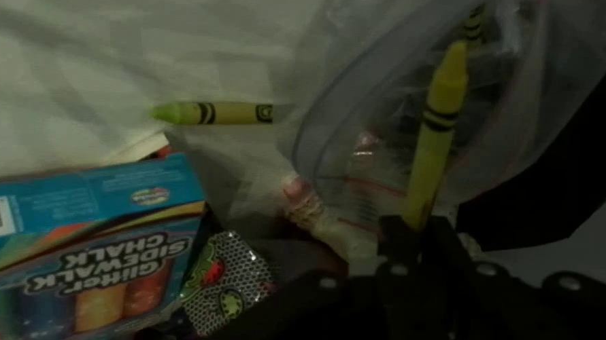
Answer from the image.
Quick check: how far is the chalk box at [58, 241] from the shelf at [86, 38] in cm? 6 centimetres
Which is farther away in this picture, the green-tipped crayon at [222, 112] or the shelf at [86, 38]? The green-tipped crayon
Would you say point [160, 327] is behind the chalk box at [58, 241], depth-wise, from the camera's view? Yep
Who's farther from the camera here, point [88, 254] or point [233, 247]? Point [233, 247]
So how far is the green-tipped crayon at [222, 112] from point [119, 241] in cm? 6 centimetres
